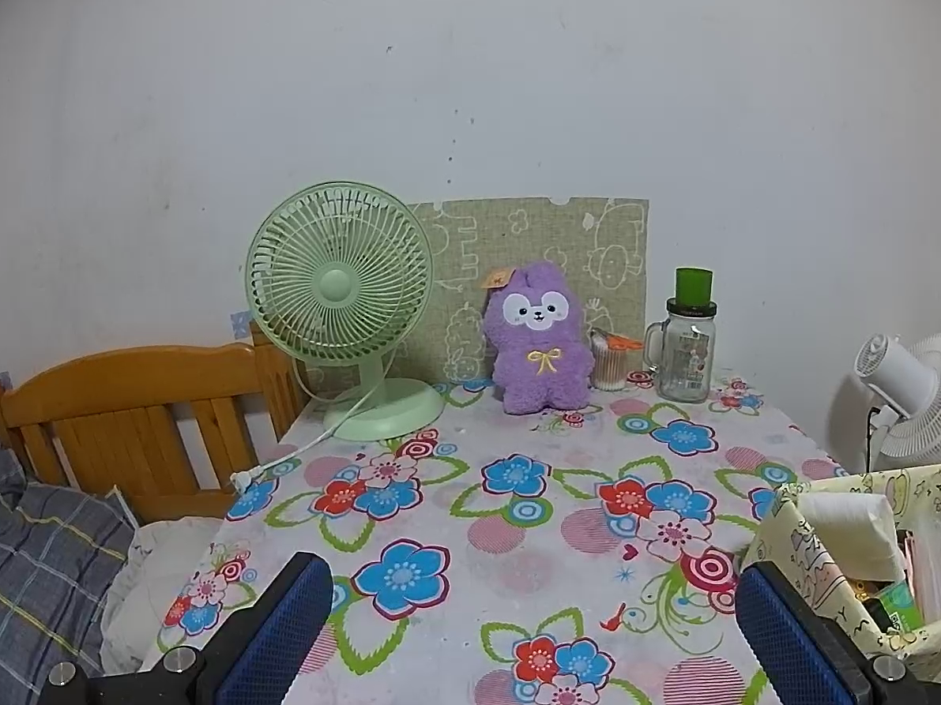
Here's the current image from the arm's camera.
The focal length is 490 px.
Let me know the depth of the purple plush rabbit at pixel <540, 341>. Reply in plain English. The distance between the lens and the purple plush rabbit at pixel <540, 341> is 651 millimetres.
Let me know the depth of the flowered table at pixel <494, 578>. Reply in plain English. The distance between the lens and the flowered table at pixel <494, 578> is 390 millimetres.
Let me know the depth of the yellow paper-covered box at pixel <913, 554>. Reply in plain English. The distance between the lens and the yellow paper-covered box at pixel <913, 554> is 275 millimetres.
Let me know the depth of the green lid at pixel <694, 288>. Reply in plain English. The distance between the lens and the green lid at pixel <694, 288> is 624 millimetres.
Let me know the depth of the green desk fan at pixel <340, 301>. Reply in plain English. The distance between the lens and the green desk fan at pixel <340, 301> is 491 millimetres.
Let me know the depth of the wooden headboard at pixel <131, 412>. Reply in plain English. The distance between the lens and the wooden headboard at pixel <131, 412> is 697 millimetres.
